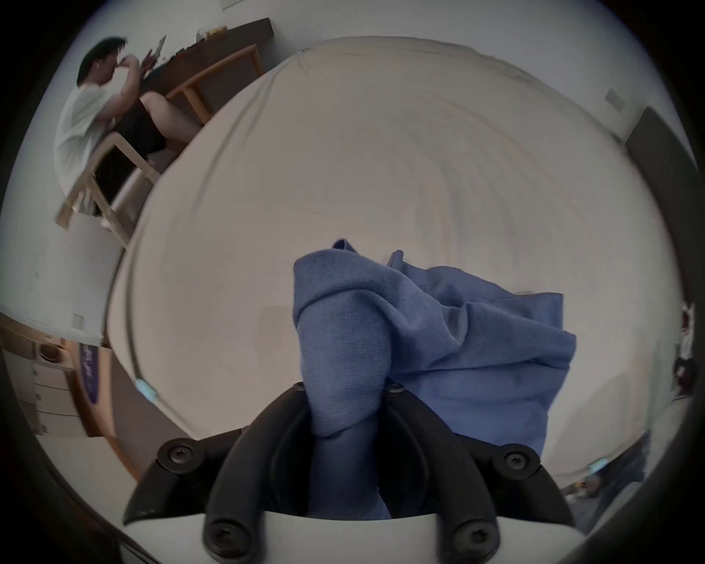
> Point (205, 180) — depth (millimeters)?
246 mm
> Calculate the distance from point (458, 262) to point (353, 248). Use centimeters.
9.5 cm
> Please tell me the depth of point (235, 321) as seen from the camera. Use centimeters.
17.6 cm
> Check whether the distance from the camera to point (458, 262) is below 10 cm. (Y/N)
N
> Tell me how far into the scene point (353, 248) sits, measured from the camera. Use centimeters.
18.3 cm
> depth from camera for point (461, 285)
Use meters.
0.156 m
